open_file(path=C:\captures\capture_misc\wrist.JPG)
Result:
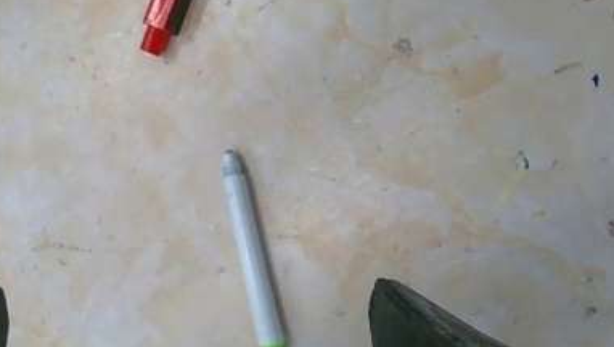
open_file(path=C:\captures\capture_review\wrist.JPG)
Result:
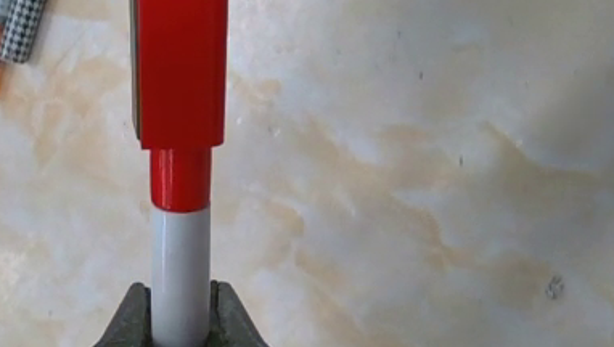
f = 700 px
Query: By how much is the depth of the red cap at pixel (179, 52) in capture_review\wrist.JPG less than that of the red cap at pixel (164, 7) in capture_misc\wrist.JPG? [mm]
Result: 187
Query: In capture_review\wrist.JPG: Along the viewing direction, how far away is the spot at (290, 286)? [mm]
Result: 194
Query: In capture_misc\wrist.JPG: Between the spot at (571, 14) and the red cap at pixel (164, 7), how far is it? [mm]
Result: 149
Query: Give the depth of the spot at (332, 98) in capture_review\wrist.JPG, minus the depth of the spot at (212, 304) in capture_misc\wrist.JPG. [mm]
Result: -94
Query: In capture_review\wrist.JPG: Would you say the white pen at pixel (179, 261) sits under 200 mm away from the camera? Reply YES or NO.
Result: YES
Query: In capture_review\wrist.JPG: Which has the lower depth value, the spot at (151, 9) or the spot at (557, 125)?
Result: spot at (151, 9)
